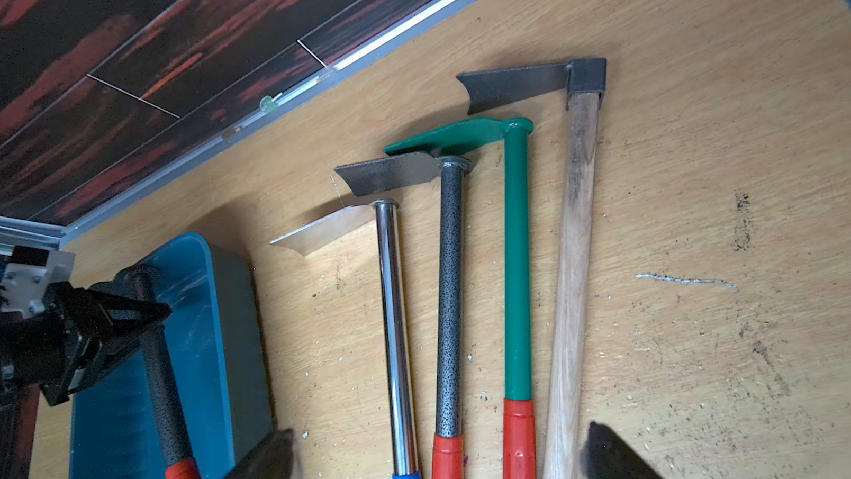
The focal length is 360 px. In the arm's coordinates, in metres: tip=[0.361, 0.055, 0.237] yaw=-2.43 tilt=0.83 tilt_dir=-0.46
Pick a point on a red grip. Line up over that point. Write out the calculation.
Red grip: at (519, 418)
Spot straight below the gripper: (538, 387)
Error right in the image ≈ -0.013 m
Error up in the image ≈ -0.021 m
Image right, in the arm's axes = (cos(yaw), sin(yaw)) = (cos(-2.43), sin(-2.43)) = (-0.757, -0.653)
Image up, in the arm's axes = (-sin(yaw), cos(yaw)) = (0.653, -0.757)
Move = error right × image right + error up × image up = -0.013 × (-0.757, -0.653) + (-0.021) × (0.653, -0.757) = (-0.004, 0.024) m
Goal = tip + move = (0.361, 0.055) + (-0.004, 0.024) = (0.357, 0.079) m
Distance to move = √((-0.004)² + 0.024²) = 0.024 m
Lined up already (within 0.02 m)? 0.024 ≥ 0.02, so no
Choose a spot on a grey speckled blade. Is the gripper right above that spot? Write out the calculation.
Grey speckled blade: at (410, 169)
Spot straight below the gripper: (538, 387)
Error right in the image ≈ -0.102 m
Error up in the image ≈ 0.187 m
Image right, in the arm's axes = (cos(yaw), sin(yaw)) = (cos(-2.43), sin(-2.43)) = (-0.757, -0.653)
Image up, in the arm's axes = (-sin(yaw), cos(yaw)) = (0.653, -0.757)
Move = error right × image right + error up × image up = -0.102 × (-0.757, -0.653) + 0.187 × (0.653, -0.757) = (0.199, -0.075) m
Goal = tip + move = (0.361, 0.055) + (0.199, -0.075) = (0.560, -0.020) m
Distance to move = √(0.199² + (-0.075)²) = 0.213 m
Lined up (within 0.02 m)? 0.213 ≥ 0.02, so no
